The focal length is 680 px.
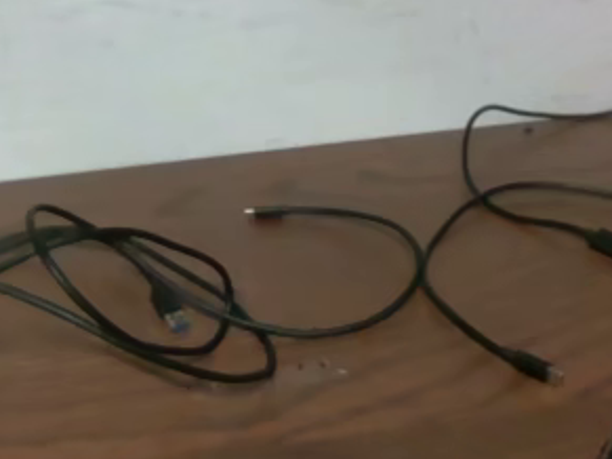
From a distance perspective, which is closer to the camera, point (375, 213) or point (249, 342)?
point (249, 342)

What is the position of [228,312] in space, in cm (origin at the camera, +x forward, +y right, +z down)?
(40.3, -4.7, 5.0)

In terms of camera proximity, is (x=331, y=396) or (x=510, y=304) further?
(x=510, y=304)

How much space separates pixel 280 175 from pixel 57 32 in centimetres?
21.5

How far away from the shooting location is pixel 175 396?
1.132ft

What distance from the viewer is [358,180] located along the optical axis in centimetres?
56.0

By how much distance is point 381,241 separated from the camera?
47.5 cm

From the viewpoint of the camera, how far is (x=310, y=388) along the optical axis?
349mm

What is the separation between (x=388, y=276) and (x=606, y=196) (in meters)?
0.196

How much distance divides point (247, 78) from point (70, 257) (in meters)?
0.225

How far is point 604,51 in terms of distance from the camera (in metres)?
0.650

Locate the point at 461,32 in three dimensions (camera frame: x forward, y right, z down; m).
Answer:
(0.614, 0.133, -0.170)

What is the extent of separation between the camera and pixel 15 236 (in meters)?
0.494

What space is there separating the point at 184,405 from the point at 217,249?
0.153 metres

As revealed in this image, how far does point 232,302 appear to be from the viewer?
0.413 meters

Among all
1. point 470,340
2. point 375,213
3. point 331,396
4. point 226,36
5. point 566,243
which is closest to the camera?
point 331,396

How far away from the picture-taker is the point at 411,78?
62.3 centimetres

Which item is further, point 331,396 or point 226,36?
point 226,36

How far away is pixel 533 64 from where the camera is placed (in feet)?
2.104

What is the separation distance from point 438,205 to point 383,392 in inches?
8.22

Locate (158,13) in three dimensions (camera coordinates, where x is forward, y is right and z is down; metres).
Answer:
(0.552, -0.120, -0.174)

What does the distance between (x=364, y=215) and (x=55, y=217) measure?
0.783ft

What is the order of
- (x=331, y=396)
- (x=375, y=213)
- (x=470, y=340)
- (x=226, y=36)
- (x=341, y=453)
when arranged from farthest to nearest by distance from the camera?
(x=226, y=36), (x=375, y=213), (x=470, y=340), (x=331, y=396), (x=341, y=453)
